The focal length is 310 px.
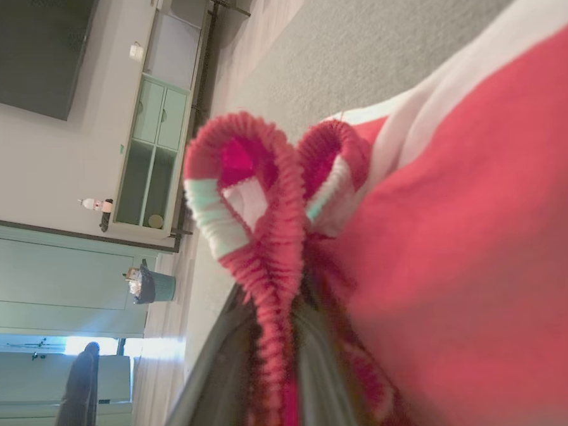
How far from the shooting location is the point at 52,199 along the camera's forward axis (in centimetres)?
194.3

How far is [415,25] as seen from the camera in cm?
14.4

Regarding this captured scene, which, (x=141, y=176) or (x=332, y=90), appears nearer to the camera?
(x=332, y=90)

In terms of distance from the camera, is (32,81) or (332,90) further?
(32,81)

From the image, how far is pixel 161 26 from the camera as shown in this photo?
2.161 m

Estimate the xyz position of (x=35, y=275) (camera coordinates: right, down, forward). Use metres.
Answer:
(-2.067, 0.512, 2.437)

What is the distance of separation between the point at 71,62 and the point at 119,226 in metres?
1.192

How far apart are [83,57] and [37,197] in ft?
3.311

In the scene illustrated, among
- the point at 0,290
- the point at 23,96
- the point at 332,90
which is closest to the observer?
the point at 332,90

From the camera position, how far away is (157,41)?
2.134 meters

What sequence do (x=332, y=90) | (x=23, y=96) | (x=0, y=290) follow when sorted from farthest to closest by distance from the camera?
(x=0, y=290) > (x=23, y=96) > (x=332, y=90)

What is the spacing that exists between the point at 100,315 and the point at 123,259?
53.6cm

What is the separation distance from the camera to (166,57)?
2151mm

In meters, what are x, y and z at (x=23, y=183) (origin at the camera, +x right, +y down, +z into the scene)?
(-1.638, -0.191, 1.881)

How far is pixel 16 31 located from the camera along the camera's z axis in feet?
6.395

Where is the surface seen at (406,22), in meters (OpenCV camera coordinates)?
(0.056, -0.087, 0.150)

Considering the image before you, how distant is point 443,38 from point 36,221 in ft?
7.896

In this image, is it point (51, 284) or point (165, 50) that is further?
point (51, 284)

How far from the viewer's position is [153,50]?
211.2 centimetres

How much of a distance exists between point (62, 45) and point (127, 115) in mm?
581

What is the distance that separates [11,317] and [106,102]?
1.899 m

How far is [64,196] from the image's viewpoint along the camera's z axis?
6.495 feet

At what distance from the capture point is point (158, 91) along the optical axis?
209.8 cm
